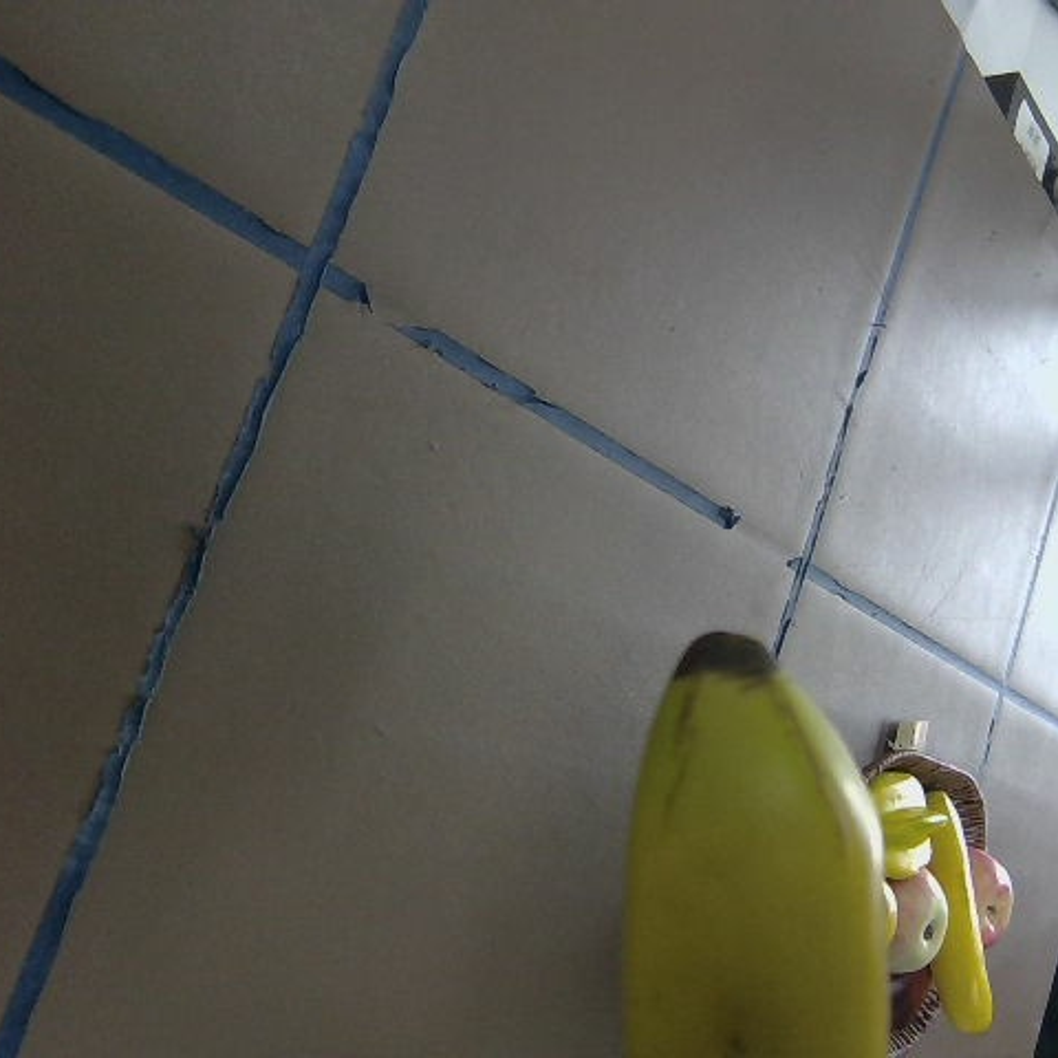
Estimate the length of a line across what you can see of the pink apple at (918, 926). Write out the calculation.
Actual size ~ 6.5 cm
Edge pixels: (918, 873), (918, 968)
Size in the image = 968 - 873 = 95 px
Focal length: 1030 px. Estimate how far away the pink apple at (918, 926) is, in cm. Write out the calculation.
Distance = focal length * actual size / size in the image = 1030 * 6.5 / 95 = 70.5 cm
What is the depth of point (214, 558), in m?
0.378
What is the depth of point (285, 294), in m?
0.383
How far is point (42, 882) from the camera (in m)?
0.349
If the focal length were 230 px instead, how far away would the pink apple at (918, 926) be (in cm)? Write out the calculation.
Distance = focal length * actual size / size in the image = 230 * 6.5 / 95 = 15.7 cm
